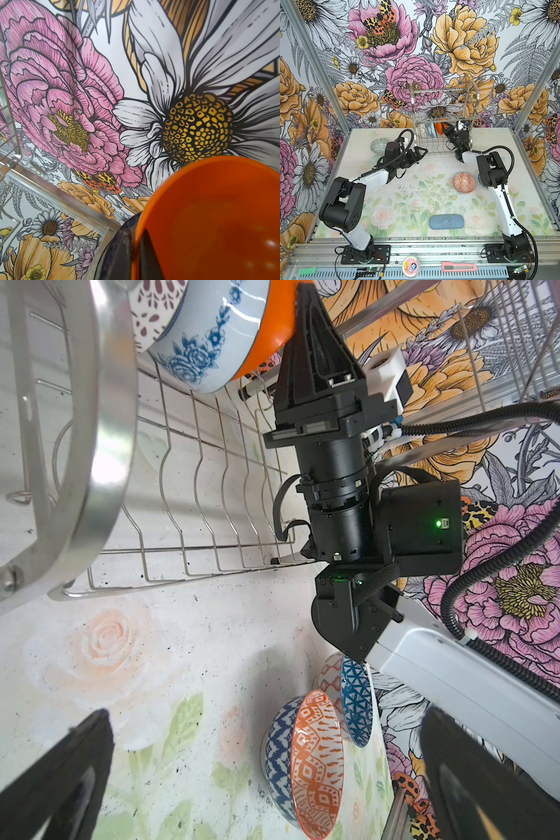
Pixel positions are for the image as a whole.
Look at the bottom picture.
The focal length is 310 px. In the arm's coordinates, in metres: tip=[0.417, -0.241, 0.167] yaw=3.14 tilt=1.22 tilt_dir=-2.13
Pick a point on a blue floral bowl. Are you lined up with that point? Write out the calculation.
Blue floral bowl: pixel (215, 332)
Going straight down, the gripper lands at: (32, 726)
Gap right in the image ≈ -0.010 m, ignoring height (the point only appears right of the landing spot because of the viewpoint)
Gap up in the image ≈ 0.193 m
Image right, in the arm's axes = (cos(yaw), sin(yaw)) = (cos(3.14), sin(3.14)) = (-1.000, 0.002)
Image up, in the arm's axes = (-sin(yaw), cos(yaw)) = (-0.002, -1.000)
Move = gap right * image right + gap up * image up = -0.010 * (-1.000, 0.002) + 0.193 * (-0.002, -1.000) = (0.010, -0.193) m
Goal = tip + move = (0.417, -0.241) + (0.010, -0.193) = (0.427, -0.434) m
Distance to move = sqrt(0.010^2 + (-0.193)^2) = 0.193 m
Lined up (within 0.02 m)? 0.193 >= 0.02, so no
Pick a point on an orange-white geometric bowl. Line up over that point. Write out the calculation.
Orange-white geometric bowl: pixel (316, 764)
Going straight down, the gripper lands at: (32, 726)
Gap right in the image ≈ 0.283 m
Gap up in the image ≈ -0.044 m
Image right, in the arm's axes = (cos(yaw), sin(yaw)) = (cos(3.14), sin(3.14)) = (-1.000, 0.002)
Image up, in the arm's axes = (-sin(yaw), cos(yaw)) = (-0.002, -1.000)
Move = gap right * image right + gap up * image up = 0.283 * (-1.000, 0.002) + (-0.044) * (-0.002, -1.000) = (-0.283, 0.045) m
Goal = tip + move = (0.417, -0.241) + (-0.283, 0.045) = (0.134, -0.196) m
Distance to move = sqrt((-0.283)^2 + 0.045^2) = 0.287 m
Lined up before moving (within 0.02 m)? 0.287 >= 0.02, so no
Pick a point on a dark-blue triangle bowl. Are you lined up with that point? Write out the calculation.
Dark-blue triangle bowl: pixel (356, 701)
Going straight down, the gripper lands at: (32, 726)
Gap right in the image ≈ 0.400 m
Gap up in the image ≈ 0.019 m
Image right, in the arm's axes = (cos(yaw), sin(yaw)) = (cos(3.14), sin(3.14)) = (-1.000, 0.002)
Image up, in the arm's axes = (-sin(yaw), cos(yaw)) = (-0.002, -1.000)
Move = gap right * image right + gap up * image up = 0.400 * (-1.000, 0.002) + 0.019 * (-0.002, -1.000) = (-0.400, -0.018) m
Goal = tip + move = (0.417, -0.241) + (-0.400, -0.018) = (0.017, -0.259) m
Distance to move = sqrt((-0.400)^2 + (-0.018)^2) = 0.400 m
Lined up (within 0.02 m)? 0.400 >= 0.02, so no
